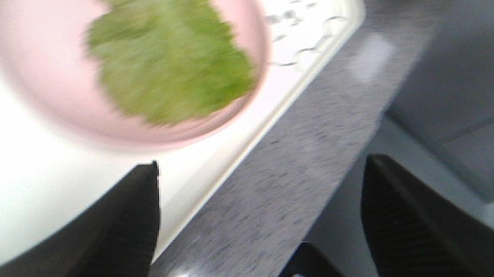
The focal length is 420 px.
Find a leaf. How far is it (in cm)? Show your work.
Location: (167, 39)
Opposite edges: (148, 17), (198, 117)
Apparent size = √((198 − 148)² + (117 − 17)²) = 112 px
Actual size ≈ 8.3 cm
Depth = focal length × actual size ÷ apparent size = 420 × 8.3 ÷ 112 = 31.1 cm
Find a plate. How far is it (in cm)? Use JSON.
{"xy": [45, 108], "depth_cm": 27.5}
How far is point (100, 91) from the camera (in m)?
0.289
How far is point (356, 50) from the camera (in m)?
0.419
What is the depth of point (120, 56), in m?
0.292
